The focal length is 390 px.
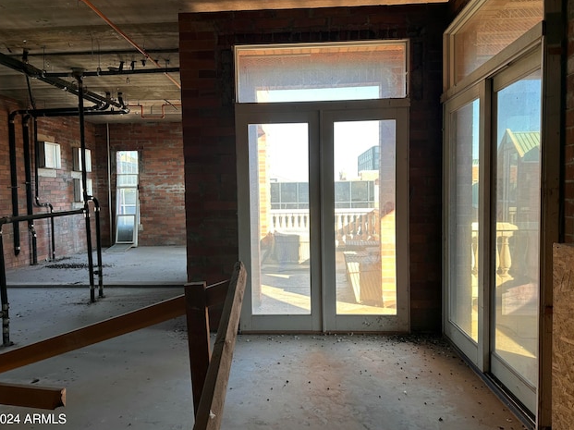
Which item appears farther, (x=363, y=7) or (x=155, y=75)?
(x=155, y=75)

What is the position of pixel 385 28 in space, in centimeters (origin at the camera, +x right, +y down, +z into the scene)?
(86, -162, 338)

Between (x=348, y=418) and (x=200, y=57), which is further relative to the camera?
(x=200, y=57)

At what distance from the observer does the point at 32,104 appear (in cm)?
638

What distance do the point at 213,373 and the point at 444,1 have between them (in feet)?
13.3

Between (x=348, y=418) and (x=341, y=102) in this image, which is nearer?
(x=348, y=418)

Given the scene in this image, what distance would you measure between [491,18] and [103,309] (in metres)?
4.64

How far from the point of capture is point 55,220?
8.37 metres

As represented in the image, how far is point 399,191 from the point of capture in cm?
346

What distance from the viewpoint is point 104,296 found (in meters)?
5.05

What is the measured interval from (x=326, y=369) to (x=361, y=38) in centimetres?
276

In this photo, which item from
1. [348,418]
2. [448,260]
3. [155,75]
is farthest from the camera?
[155,75]

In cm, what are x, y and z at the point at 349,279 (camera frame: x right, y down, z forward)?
(57, 59, 353)

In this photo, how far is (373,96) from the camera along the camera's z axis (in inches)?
136

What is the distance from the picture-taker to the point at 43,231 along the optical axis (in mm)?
7985

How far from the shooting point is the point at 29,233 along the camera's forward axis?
751 centimetres

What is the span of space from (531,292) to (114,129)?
10419 mm

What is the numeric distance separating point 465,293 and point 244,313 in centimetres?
190

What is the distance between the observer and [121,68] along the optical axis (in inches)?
208

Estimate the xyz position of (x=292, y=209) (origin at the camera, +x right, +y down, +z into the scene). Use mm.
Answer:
(51, -50, 3543)

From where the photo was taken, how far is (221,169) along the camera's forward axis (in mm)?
3552

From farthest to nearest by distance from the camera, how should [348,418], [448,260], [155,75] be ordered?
[155,75]
[448,260]
[348,418]

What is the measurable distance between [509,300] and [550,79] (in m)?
1.30
